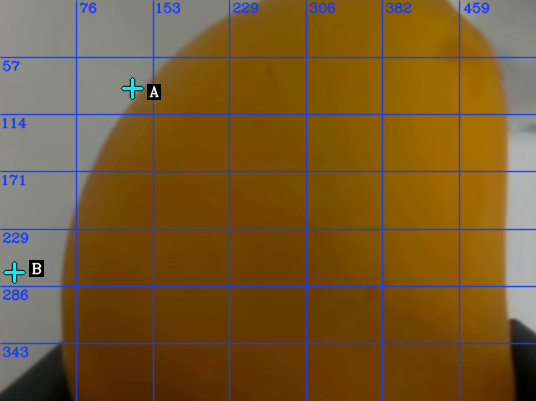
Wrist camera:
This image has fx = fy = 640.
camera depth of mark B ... 34.6 cm.
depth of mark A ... 35.2 cm.
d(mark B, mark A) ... 11.7 cm.
